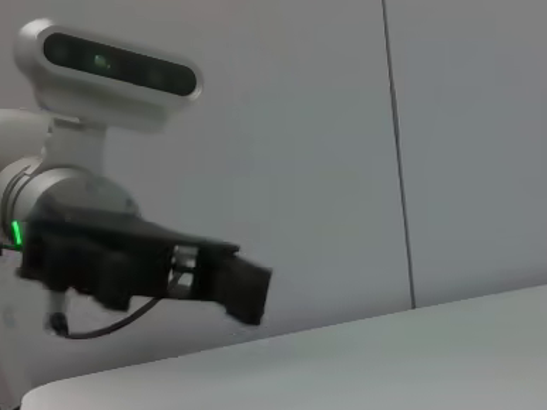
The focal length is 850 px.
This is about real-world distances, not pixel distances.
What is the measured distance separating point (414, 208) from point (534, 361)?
0.23 metres

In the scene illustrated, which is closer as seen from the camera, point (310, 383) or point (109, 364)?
point (310, 383)

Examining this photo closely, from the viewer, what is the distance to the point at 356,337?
0.81 meters

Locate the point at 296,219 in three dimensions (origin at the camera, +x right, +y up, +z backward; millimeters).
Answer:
(22, -15, -849)

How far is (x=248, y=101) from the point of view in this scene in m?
0.82

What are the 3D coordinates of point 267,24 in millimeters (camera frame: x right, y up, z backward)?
(-5, 168, -811)

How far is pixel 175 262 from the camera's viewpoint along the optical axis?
0.46 m

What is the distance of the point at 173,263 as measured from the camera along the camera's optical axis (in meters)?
0.46

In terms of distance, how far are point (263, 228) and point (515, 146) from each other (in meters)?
0.27

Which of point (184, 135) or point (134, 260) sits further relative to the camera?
point (184, 135)

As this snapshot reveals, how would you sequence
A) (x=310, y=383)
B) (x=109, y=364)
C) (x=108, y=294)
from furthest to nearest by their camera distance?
(x=109, y=364) → (x=310, y=383) → (x=108, y=294)

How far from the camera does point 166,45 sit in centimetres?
80.1

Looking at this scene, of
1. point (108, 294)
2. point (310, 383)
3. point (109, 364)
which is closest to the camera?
point (108, 294)

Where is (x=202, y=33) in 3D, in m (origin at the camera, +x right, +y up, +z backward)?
(-0.064, 0.158, -0.804)

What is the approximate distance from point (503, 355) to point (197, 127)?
351mm

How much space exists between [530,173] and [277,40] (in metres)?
0.30

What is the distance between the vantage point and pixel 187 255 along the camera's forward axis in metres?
0.46

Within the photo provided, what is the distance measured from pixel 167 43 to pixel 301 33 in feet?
0.41

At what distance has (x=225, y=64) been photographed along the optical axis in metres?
0.81

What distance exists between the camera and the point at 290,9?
81.2cm

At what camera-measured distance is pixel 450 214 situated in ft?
2.86

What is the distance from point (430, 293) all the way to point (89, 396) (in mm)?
357

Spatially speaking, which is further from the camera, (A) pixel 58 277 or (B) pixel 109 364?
(B) pixel 109 364
